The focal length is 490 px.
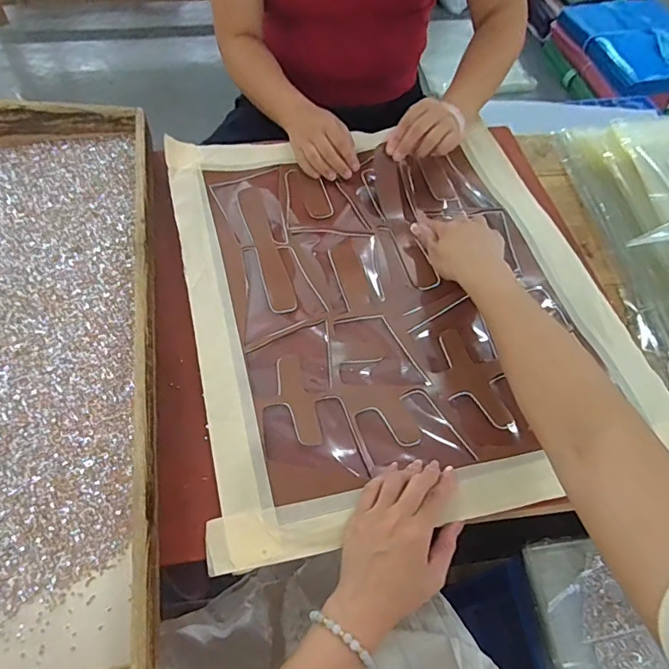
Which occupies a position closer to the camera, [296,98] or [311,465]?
[311,465]

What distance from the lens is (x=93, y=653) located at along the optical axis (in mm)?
361

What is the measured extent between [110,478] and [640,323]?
0.640 meters

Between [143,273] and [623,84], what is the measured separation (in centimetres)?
201.4

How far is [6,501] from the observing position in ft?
1.391

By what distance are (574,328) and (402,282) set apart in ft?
0.692

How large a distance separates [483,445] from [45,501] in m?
0.433

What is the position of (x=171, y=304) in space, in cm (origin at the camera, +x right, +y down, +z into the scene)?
(-19.7, -3.4, 57.6)

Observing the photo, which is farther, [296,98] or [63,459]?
[296,98]

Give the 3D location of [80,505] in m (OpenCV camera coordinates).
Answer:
(-0.236, 0.159, 0.426)

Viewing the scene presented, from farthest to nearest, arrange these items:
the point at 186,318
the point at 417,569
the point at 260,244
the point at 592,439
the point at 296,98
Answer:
1. the point at 296,98
2. the point at 260,244
3. the point at 186,318
4. the point at 417,569
5. the point at 592,439

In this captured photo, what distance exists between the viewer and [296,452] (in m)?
0.487

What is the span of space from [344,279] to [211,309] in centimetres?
16.9

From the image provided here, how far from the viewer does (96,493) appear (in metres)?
0.433

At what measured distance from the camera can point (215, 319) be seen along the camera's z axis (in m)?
0.567

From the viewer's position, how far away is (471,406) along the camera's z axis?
536 mm

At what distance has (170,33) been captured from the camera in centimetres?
224.1

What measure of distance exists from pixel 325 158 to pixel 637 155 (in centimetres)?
44.9

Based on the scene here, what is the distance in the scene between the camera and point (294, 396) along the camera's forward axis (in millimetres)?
521

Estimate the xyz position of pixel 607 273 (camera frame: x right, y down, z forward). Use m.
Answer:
(0.358, -0.076, 0.674)

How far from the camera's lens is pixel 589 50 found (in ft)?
6.573

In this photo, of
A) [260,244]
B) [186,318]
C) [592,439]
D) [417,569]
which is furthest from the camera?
[260,244]
